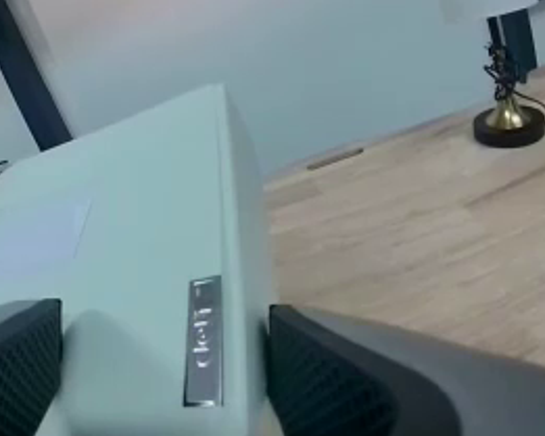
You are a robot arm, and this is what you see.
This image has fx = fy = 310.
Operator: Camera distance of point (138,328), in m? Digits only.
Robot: 0.092
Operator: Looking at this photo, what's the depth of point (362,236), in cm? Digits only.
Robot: 44.4
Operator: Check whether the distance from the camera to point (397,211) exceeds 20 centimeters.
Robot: yes
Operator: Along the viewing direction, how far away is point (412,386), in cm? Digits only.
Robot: 5.9
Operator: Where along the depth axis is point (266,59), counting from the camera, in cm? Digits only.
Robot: 89.5
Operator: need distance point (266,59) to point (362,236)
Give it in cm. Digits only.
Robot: 68.5
